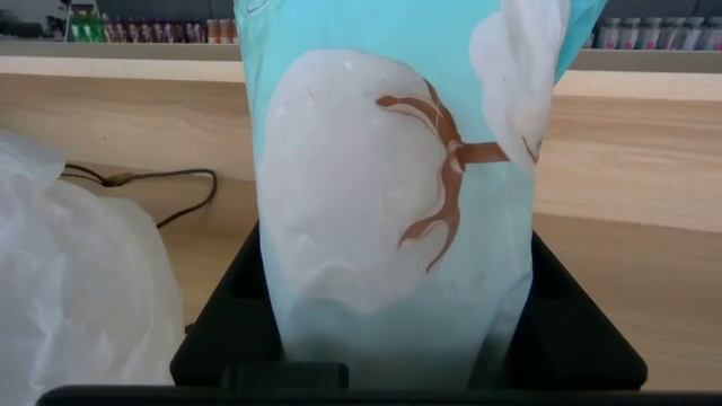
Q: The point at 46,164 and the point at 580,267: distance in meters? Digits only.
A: 0.419
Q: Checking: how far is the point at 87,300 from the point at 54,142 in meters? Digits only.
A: 0.558
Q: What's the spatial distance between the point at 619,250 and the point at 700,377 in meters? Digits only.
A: 0.141
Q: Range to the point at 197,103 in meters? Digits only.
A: 0.465
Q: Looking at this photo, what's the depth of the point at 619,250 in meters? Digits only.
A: 0.381
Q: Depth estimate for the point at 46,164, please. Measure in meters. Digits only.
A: 0.184
